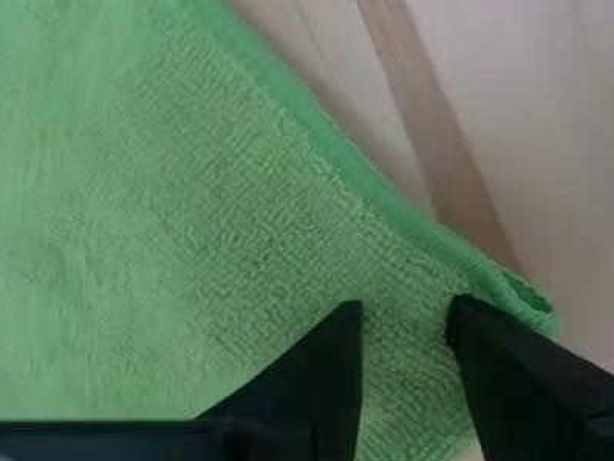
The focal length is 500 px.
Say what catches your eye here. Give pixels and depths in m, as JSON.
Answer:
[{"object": "lime green towel", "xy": [95, 215], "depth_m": 0.134}]

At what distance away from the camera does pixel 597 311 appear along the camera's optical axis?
0.08m

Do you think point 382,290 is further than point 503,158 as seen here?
Yes

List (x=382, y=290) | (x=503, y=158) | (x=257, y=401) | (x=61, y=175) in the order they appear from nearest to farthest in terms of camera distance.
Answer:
1. (x=257, y=401)
2. (x=503, y=158)
3. (x=382, y=290)
4. (x=61, y=175)

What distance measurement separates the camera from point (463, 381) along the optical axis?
0.10m

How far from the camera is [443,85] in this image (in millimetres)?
87

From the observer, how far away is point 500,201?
87 millimetres

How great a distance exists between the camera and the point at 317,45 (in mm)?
98

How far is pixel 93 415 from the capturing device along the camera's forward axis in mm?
150

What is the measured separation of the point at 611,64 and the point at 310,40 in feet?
0.18

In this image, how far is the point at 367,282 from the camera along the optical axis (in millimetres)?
107

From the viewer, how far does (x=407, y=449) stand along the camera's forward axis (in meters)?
0.11

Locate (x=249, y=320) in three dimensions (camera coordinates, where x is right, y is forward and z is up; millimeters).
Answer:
(-13, 122, -22)

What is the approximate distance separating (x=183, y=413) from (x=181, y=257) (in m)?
0.04

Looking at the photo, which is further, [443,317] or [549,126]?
[443,317]

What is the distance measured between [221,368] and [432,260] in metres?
0.06

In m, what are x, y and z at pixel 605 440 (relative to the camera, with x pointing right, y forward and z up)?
(0.031, 0.049, -0.022)

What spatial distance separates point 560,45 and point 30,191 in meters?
0.13
